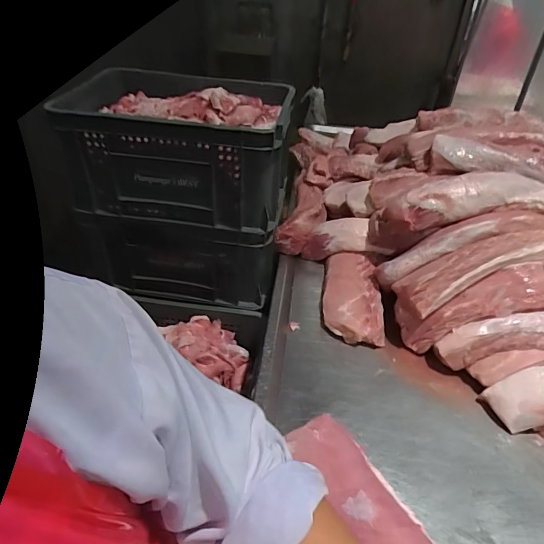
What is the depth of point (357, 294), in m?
1.020
